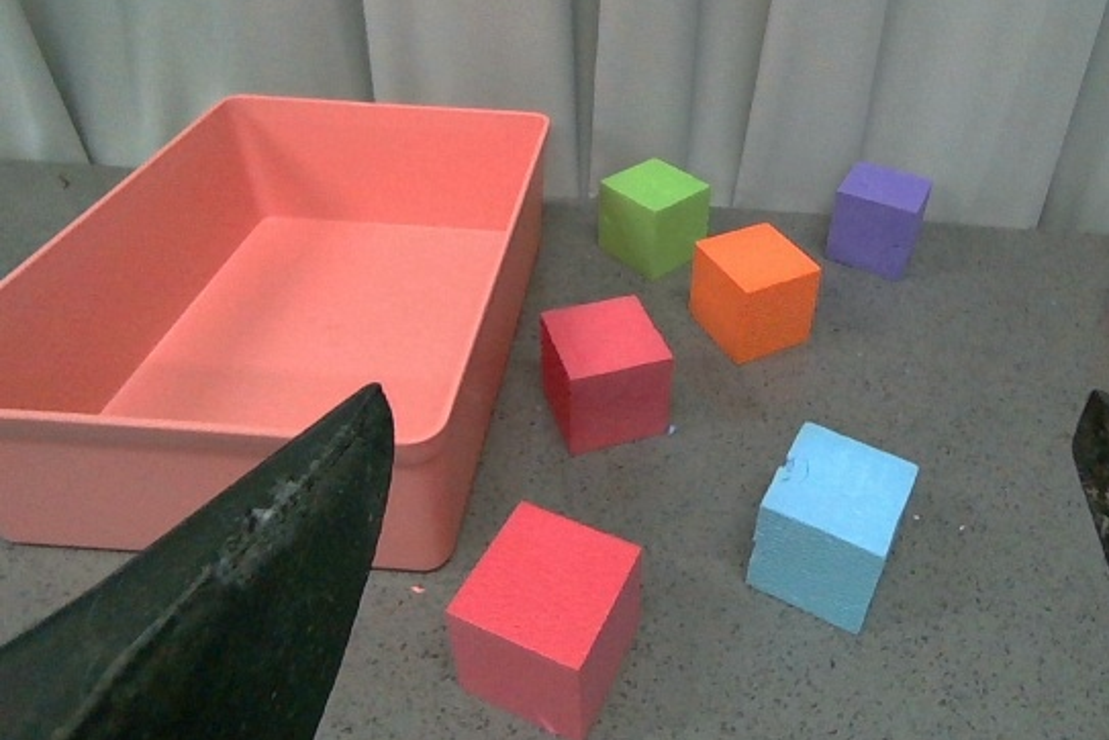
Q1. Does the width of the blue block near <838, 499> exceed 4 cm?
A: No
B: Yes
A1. B

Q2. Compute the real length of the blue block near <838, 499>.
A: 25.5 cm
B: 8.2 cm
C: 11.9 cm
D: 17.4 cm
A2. B

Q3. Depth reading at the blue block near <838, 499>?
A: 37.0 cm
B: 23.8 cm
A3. A

